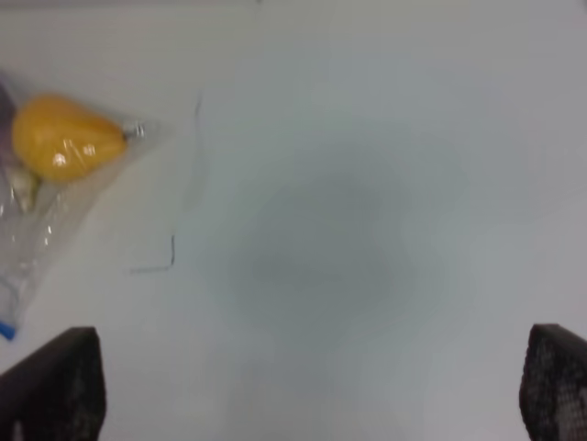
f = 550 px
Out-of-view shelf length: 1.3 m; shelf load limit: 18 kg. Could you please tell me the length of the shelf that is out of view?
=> It is 1.3 m.
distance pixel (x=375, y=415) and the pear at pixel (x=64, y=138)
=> About 14.1 inches
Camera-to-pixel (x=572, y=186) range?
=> About 18.8 inches
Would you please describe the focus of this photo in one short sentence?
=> The photo is soft and rather blurry overall.
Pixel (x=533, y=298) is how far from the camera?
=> About 16.4 inches
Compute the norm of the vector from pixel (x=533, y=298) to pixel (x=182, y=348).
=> About 10.4 inches
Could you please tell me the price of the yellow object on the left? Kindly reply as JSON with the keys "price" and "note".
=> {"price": null, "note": "The price can't be told from the photo."}
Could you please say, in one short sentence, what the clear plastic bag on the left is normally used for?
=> A clear plastic bag is normally used for holding and storing items.
